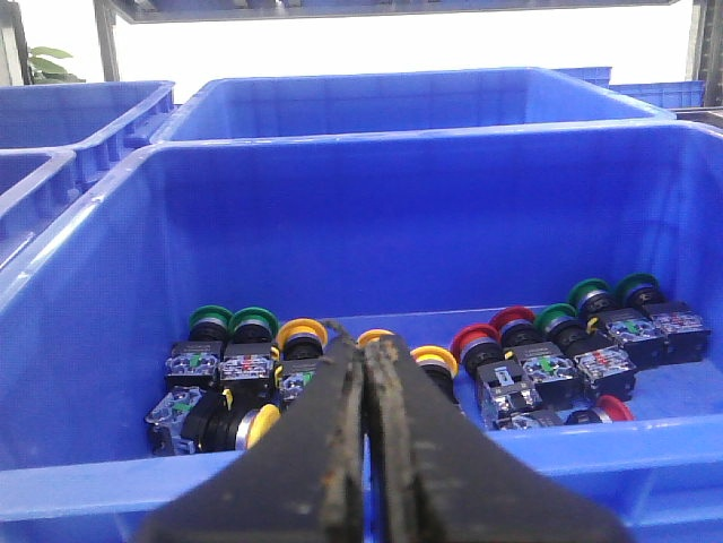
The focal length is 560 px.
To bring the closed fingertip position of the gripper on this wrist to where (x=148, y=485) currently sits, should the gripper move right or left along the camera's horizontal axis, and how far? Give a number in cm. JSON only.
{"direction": "left", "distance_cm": 6.0}

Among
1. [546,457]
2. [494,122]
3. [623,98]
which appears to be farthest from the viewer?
[494,122]

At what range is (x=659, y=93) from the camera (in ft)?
5.223

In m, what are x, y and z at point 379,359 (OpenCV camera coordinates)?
(0.003, 0.020, 0.101)

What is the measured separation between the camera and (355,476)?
0.236 ft

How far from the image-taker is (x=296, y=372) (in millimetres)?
374

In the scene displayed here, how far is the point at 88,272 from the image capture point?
0.928 feet

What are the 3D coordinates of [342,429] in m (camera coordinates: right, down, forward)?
(-0.003, 0.025, 0.078)

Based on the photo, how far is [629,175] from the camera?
0.446 m

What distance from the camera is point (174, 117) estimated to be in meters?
0.500

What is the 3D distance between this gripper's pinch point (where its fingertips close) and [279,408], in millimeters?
261

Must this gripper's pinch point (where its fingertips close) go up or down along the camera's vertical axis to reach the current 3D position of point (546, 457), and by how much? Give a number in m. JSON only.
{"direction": "down", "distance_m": 0.029}

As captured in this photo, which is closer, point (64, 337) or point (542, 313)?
point (64, 337)

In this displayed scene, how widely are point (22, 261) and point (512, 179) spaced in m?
0.333

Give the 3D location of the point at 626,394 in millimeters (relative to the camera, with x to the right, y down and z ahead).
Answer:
(179, 99, 382)

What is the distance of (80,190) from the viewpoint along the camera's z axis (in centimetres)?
43.1

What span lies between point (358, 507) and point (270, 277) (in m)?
0.380

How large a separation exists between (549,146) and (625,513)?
29.9cm

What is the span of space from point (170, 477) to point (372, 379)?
0.093 m

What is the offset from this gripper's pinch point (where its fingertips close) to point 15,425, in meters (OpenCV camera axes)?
(-0.129, 0.033, 0.093)

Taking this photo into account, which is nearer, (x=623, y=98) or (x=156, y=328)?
(x=156, y=328)

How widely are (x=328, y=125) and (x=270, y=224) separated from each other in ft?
0.936

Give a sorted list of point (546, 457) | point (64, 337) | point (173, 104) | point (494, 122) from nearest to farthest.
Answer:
point (546, 457)
point (64, 337)
point (173, 104)
point (494, 122)

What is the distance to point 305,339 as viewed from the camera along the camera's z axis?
0.403m

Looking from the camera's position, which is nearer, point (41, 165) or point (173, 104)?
point (41, 165)

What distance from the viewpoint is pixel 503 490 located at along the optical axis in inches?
2.42

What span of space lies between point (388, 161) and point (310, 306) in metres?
0.140
